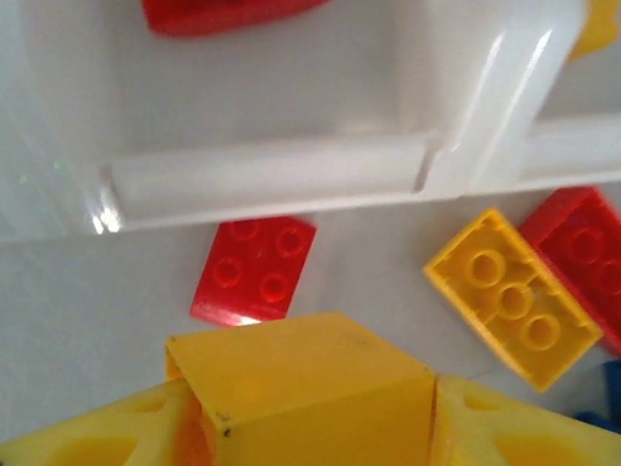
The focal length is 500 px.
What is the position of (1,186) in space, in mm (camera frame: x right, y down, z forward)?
(-80, -12, 127)

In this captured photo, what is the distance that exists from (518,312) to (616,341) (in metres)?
0.04

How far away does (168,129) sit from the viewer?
0.17 metres

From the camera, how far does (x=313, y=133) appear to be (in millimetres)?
182

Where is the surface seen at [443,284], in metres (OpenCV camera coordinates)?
(0.046, 0.018, 0.172)

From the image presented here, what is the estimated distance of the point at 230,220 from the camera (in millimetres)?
163

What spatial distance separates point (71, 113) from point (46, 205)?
30 millimetres

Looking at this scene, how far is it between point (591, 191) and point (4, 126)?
181 millimetres

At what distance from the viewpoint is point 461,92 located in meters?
0.13

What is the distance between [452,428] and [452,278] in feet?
0.33

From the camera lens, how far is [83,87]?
13.0 cm

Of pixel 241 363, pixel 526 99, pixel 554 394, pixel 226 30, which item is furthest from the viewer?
pixel 554 394

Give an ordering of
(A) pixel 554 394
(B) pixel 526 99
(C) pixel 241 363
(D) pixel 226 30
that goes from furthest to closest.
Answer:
(A) pixel 554 394
(D) pixel 226 30
(B) pixel 526 99
(C) pixel 241 363

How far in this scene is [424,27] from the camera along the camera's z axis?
149 millimetres

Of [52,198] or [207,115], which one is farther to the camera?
[207,115]

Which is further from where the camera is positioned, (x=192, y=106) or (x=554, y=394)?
(x=554, y=394)

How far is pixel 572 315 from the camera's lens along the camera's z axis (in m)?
0.18

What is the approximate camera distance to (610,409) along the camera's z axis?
206mm

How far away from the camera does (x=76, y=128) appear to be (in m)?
0.12

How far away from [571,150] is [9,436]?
0.22m

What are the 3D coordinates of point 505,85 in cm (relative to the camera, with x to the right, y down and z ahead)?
(4.9, -3.7, 12.3)

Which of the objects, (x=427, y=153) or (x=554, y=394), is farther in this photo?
(x=554, y=394)

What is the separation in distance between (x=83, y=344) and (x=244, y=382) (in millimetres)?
124
